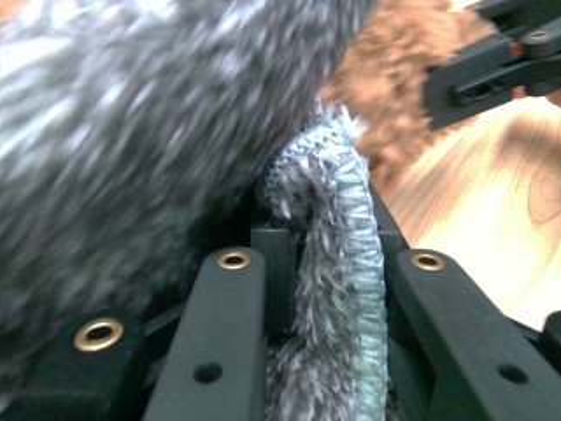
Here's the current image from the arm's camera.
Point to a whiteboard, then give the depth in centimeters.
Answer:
No whiteboard in view
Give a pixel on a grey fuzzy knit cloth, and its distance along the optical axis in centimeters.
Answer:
(333, 220), 8.4 centimeters
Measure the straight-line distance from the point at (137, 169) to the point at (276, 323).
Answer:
4.7 centimeters
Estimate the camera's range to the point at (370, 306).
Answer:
7.8 centimeters
